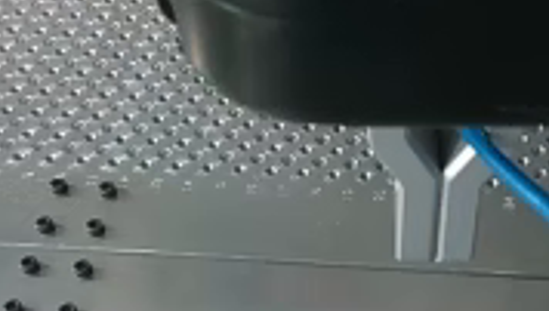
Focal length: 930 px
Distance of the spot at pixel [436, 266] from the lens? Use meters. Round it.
0.53 m.
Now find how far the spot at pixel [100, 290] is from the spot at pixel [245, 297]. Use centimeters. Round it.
8 cm.
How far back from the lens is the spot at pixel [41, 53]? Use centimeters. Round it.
68 cm.
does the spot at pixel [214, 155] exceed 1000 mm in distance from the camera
Nope.
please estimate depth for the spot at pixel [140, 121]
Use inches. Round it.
25 in.
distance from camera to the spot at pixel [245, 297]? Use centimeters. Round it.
53 cm.
